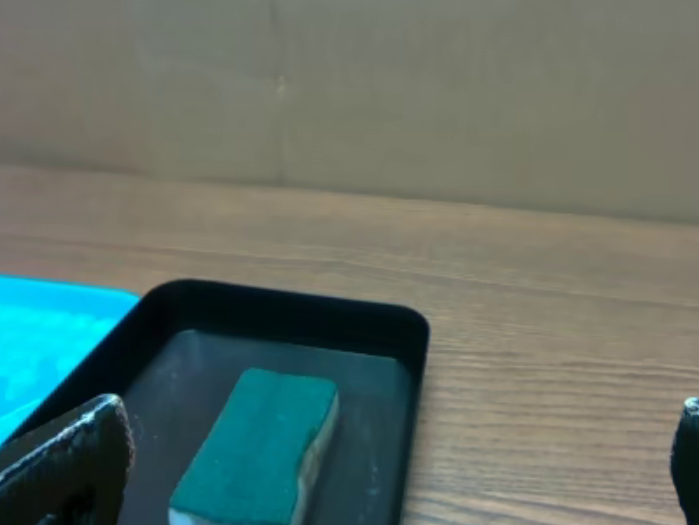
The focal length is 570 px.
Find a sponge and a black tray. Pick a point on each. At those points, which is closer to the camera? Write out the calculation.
Sponge: at (242, 492), depth ≈ 25.3 cm
Black tray: at (203, 329), depth ≈ 39.4 cm
Comparison: 25.3 < 39.4
Answer: sponge
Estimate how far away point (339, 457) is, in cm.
31.1
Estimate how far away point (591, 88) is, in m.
0.568
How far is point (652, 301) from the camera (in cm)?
47.5
